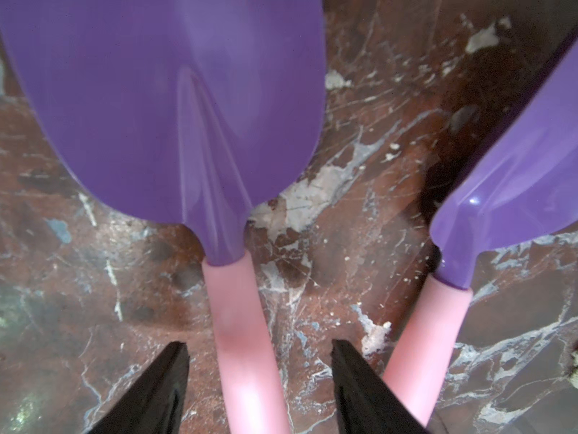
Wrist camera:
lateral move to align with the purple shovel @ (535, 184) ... right 10.5 cm
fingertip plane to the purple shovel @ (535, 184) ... 2.5 cm
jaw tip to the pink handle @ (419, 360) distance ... 8.0 cm
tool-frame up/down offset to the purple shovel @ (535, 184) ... up 5.7 cm
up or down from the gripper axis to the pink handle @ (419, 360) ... down
